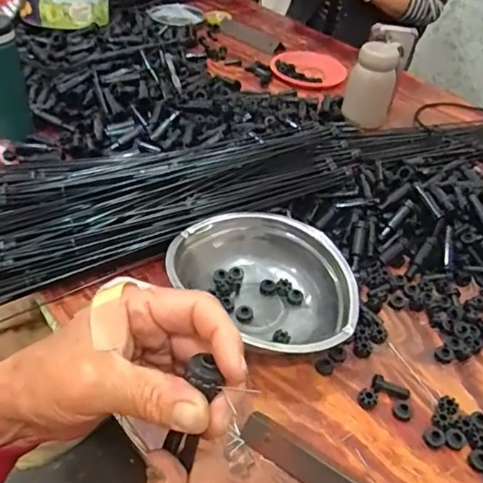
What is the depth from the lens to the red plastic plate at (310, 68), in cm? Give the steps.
Opposite edges: (269, 66), (347, 73)
Actual size parallel to the image plane ≈ 17.1 cm
Size in pixels = sqrt((347 - 269)^2 + (73 - 66)^2) = 78 px
Focal length ≈ 510 px
Distance from the camera = focal length * actual size / size in pixels = 510 * 17.1 / 78 = 111.8 cm
